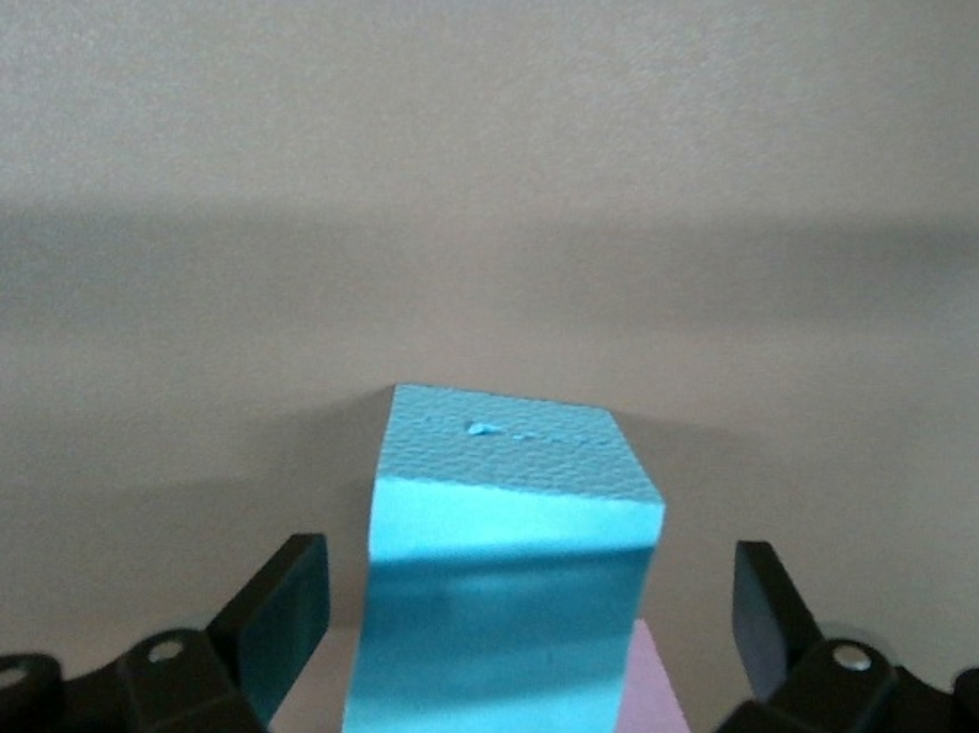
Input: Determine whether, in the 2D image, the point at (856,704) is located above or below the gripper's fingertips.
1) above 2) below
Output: 2
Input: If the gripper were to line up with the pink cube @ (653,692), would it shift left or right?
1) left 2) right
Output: 2
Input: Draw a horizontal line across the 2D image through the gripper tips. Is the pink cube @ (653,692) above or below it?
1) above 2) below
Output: 2
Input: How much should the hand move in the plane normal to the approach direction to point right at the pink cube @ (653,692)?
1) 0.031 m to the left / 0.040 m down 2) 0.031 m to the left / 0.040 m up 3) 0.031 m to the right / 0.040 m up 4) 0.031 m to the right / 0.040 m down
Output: 4
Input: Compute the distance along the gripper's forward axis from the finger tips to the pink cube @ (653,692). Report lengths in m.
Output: 0.016 m
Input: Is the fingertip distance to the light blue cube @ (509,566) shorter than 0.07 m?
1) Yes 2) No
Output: 1
